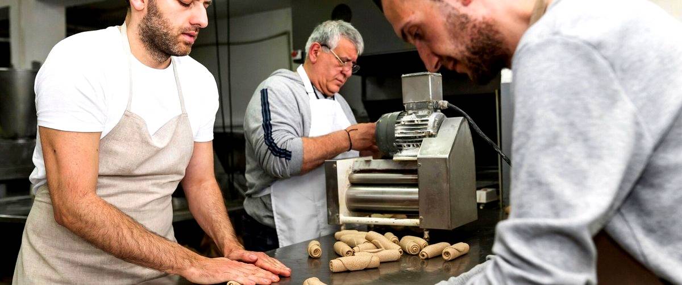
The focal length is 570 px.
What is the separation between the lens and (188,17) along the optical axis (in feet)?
5.70

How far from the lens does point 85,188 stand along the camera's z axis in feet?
4.78

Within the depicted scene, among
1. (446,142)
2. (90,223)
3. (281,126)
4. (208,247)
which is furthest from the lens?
(208,247)

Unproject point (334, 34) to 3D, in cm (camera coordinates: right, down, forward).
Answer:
(-3, -49, 257)

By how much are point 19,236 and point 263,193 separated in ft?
5.58

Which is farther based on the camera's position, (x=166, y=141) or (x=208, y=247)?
(x=208, y=247)

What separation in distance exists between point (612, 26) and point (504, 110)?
1852 millimetres

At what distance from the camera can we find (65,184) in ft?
4.78

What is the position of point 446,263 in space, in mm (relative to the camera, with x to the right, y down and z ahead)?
(296, 337, 1590)

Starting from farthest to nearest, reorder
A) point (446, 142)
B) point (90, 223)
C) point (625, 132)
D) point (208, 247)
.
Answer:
point (208, 247), point (446, 142), point (90, 223), point (625, 132)

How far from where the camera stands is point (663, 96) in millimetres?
672

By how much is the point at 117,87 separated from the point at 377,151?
120cm

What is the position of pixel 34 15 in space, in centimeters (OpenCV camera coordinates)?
(-235, -98, 438)

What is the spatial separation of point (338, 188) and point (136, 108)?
727 mm

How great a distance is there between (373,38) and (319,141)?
1308 millimetres

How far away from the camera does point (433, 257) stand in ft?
5.43

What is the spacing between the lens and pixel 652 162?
70cm

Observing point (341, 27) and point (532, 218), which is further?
point (341, 27)

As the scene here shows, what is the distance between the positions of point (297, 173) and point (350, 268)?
90 centimetres

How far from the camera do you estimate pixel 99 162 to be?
1595 mm

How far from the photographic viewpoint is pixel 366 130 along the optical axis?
238 cm

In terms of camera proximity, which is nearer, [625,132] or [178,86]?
[625,132]

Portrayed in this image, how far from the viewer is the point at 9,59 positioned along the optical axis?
14.6 feet
